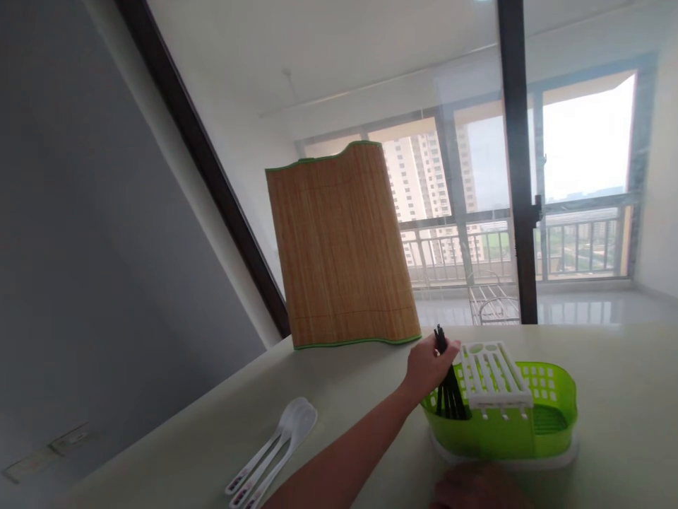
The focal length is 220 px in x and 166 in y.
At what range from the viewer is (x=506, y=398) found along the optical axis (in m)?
0.210

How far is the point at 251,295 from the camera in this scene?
4.053 feet

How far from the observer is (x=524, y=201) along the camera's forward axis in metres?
0.554

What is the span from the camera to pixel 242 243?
1.212m

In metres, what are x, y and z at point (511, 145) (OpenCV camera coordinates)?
(0.476, -0.420, 0.526)

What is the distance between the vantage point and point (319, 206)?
2.663 ft

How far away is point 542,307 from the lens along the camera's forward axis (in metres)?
2.011

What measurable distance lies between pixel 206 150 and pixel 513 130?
1.109 metres

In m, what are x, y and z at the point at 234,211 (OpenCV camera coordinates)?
(-0.415, -0.243, 1.174)

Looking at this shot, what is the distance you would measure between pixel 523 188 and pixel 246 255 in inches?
46.88

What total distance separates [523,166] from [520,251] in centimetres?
34.3

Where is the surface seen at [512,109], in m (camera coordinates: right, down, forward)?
(0.458, -0.531, 0.508)

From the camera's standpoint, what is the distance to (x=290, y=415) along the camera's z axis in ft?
1.650

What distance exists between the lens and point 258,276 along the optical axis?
4.066ft

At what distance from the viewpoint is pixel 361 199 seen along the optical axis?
0.729 metres
